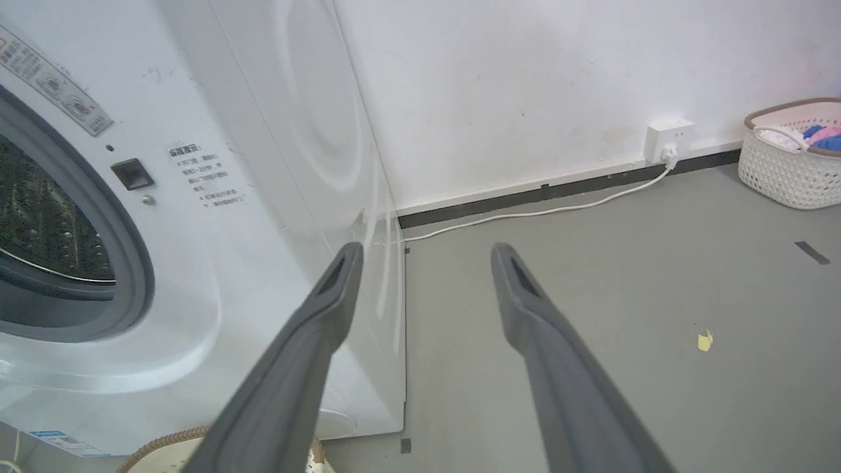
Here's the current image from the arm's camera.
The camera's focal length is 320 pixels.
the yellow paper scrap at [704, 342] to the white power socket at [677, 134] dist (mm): 496
